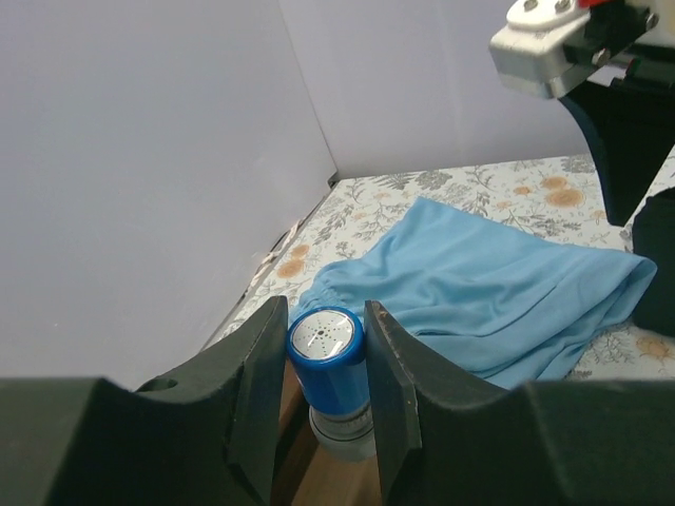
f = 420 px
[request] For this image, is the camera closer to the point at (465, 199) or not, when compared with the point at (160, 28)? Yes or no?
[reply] no
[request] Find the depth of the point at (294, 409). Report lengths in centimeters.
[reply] 22.1 centimeters
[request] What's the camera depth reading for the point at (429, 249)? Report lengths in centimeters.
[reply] 46.8 centimeters
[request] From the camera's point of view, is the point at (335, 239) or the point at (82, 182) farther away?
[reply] the point at (335, 239)
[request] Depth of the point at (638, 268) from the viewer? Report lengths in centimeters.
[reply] 32.4 centimeters
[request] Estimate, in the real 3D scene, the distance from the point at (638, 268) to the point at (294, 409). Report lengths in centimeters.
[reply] 29.2 centimeters
